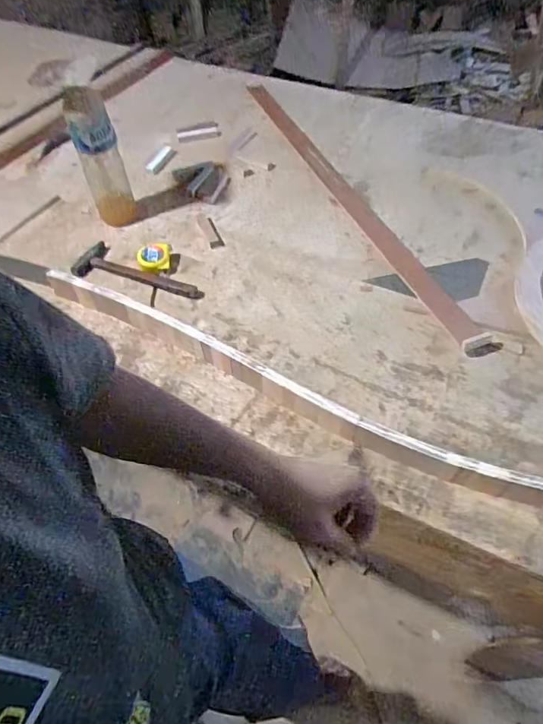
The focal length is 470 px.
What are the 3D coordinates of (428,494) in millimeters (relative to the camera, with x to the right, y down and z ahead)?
(237, 199, 711)

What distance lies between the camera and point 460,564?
2.434ft

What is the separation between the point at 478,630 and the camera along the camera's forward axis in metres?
1.291

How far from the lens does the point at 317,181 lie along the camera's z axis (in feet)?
4.074

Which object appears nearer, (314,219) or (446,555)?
(446,555)

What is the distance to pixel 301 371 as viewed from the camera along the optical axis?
0.860m

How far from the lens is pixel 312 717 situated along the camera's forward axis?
1.180 meters

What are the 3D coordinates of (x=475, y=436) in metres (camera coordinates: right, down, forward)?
(0.333, 0.121, 0.771)

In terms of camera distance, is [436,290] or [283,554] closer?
[436,290]

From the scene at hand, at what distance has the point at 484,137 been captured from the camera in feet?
4.387

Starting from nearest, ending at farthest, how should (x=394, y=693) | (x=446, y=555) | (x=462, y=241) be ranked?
(x=446, y=555)
(x=462, y=241)
(x=394, y=693)

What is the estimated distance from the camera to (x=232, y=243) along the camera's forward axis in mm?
1070

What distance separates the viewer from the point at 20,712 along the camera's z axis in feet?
0.736

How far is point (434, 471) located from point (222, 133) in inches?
44.61

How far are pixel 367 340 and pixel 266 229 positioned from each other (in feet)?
1.256

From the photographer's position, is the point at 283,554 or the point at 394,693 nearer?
the point at 394,693

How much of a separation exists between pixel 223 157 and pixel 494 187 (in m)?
0.753

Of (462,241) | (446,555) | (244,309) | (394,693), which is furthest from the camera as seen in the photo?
(394,693)

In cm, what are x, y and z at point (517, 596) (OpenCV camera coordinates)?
(37.8, 36.0, 72.3)

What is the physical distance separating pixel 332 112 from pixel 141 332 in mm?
959

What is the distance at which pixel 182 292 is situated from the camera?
972mm

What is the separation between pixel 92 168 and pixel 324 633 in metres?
1.309

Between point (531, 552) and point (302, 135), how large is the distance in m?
1.170
